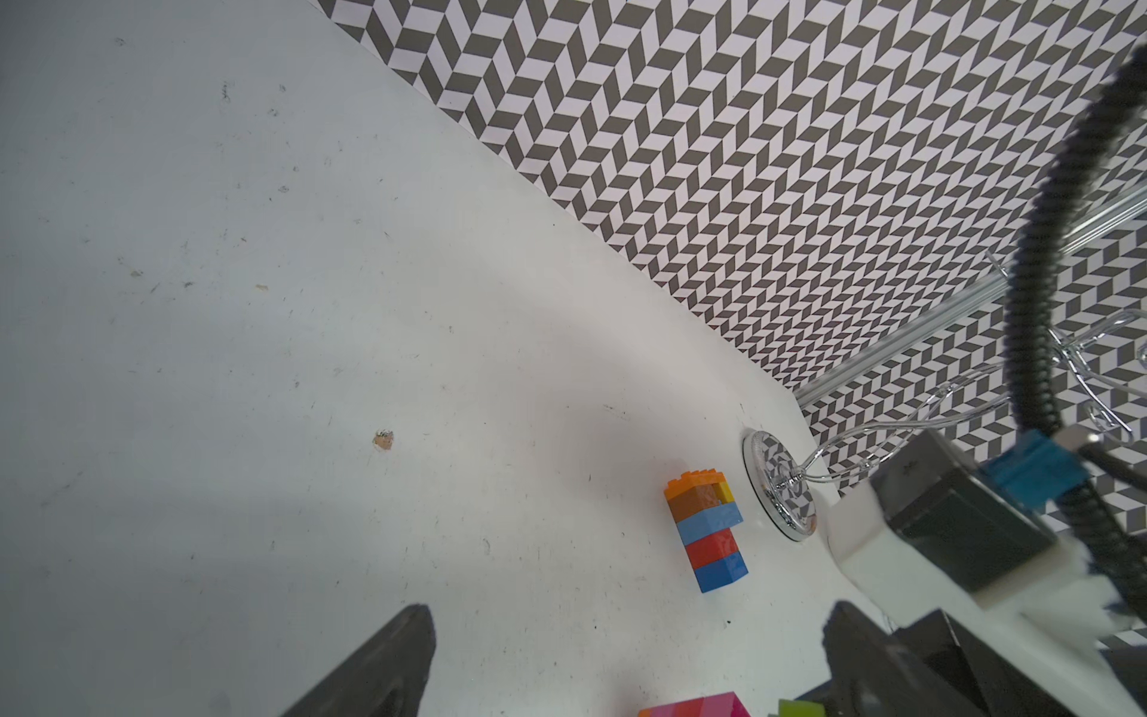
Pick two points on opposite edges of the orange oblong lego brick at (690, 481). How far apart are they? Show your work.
Actual span ≈ 6.0 cm
Opposite edges: (664, 490), (721, 472)
Span in pixels = √((721 − 664)² + (490 − 472)²) = 60 px
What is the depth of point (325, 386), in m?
0.208
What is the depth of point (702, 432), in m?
0.488
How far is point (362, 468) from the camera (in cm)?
20.1
